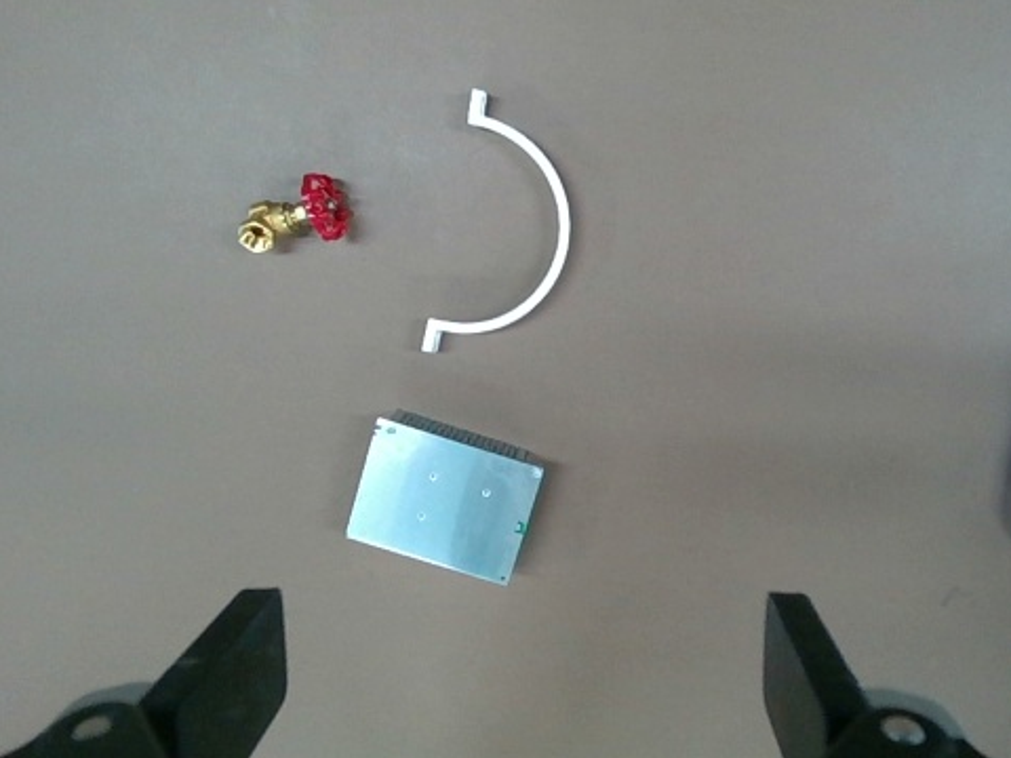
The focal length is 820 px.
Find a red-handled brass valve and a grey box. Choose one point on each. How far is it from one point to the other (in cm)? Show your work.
Red-handled brass valve: at (270, 220), depth ≈ 59.9 cm
Grey box: at (445, 500), depth ≈ 61.5 cm
Gap across the image ≈ 24.4 cm
Depth gap = 61.5 − 59.9 = 1.6 cm
Straight-line distance = √(gap across the image² + depth gap²) = √(24.4² + 1.6²) = 24.5 cm
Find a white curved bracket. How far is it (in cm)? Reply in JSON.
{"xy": [477, 118], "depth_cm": 59.7}
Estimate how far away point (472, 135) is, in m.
0.619
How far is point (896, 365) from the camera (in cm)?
63.5
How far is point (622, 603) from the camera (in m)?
0.663
